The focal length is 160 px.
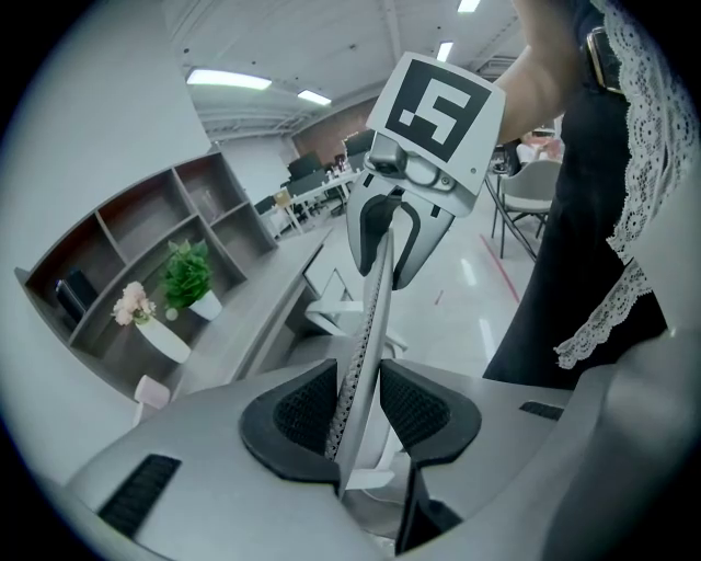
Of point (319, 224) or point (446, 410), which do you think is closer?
point (446, 410)

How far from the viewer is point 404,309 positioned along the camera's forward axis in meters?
1.13

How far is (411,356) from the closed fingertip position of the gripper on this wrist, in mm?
912

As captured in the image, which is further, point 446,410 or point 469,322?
point 469,322

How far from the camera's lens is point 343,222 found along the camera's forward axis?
9.718 feet

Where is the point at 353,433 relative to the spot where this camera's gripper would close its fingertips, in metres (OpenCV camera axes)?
(-0.008, 0.031, -0.038)

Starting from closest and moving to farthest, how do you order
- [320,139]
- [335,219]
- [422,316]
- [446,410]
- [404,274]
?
[446,410] < [404,274] < [422,316] < [335,219] < [320,139]

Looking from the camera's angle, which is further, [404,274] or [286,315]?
[286,315]

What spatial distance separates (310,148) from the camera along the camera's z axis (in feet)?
14.10

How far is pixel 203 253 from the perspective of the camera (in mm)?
437

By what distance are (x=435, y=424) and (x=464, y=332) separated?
1021 mm

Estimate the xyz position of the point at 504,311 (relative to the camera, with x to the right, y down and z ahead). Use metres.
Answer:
(0.920, 0.191, 0.800)

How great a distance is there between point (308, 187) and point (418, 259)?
2996mm

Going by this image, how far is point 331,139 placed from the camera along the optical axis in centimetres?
403.1

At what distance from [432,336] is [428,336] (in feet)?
0.07

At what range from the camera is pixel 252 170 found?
3.32 metres

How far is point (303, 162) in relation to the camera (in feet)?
7.71

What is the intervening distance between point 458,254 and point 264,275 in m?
1.48

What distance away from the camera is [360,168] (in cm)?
214.9

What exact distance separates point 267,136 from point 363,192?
19.452 feet

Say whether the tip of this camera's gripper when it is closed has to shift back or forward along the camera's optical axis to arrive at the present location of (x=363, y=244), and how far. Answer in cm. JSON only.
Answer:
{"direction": "forward", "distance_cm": 6.8}

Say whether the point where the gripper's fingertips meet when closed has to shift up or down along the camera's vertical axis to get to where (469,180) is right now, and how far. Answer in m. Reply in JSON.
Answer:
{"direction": "up", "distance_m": 0.112}

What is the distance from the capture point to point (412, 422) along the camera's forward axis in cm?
7.0

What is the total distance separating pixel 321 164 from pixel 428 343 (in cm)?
288.2

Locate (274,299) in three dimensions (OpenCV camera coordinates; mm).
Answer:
(-235, 56, 458)

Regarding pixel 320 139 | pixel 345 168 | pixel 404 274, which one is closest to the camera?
pixel 404 274

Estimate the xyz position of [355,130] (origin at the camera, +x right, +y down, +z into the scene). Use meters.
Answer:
(0.036, -4.268, 3.755)
